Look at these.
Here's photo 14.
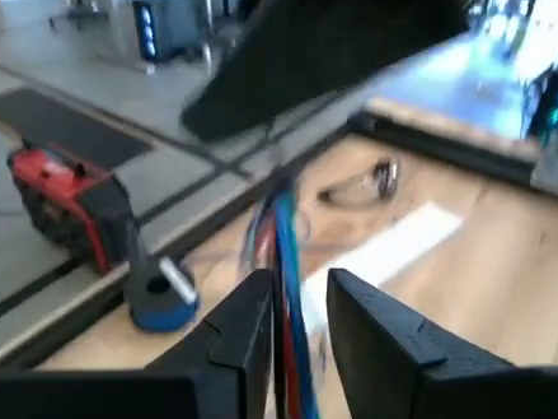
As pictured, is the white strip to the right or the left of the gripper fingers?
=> Right.
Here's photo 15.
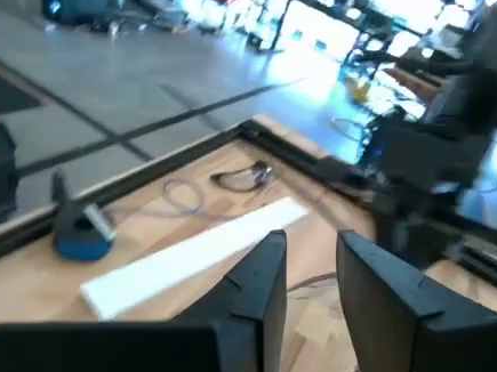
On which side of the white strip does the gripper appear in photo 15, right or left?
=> Right.
